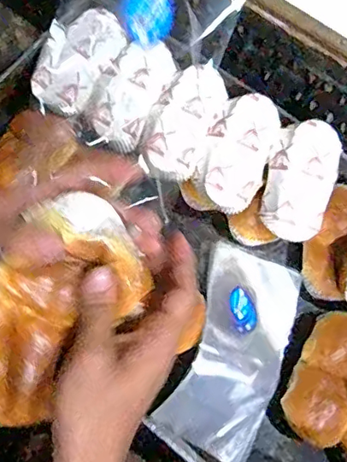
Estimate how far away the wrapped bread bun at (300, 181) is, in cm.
60.2
